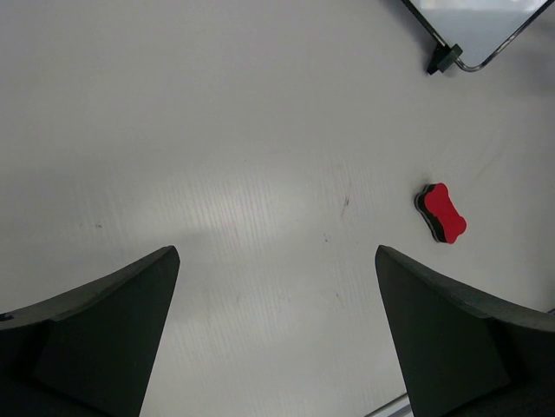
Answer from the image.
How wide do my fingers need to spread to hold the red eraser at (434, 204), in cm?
4 centimeters.
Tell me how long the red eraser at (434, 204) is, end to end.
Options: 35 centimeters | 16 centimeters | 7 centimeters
7 centimeters
